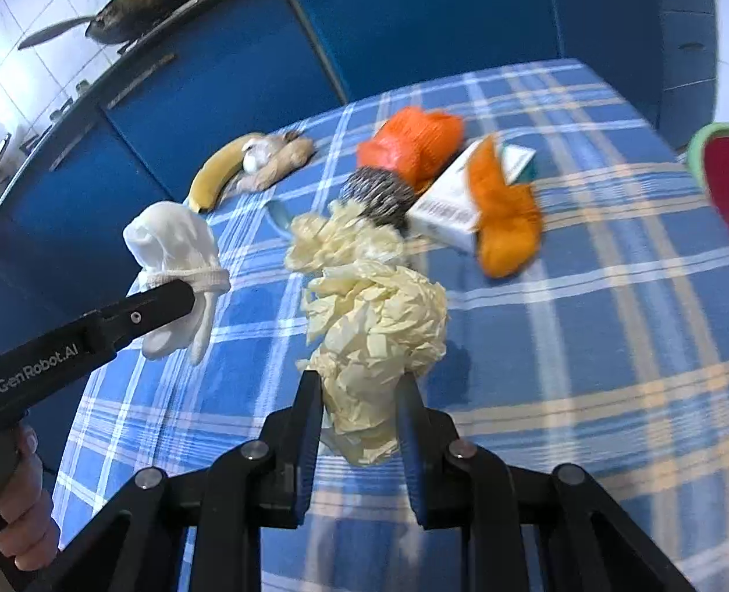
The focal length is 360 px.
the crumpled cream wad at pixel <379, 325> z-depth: 4.7in
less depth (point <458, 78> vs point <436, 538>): point <436, 538>
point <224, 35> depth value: 16.6in
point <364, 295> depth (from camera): 5.0in
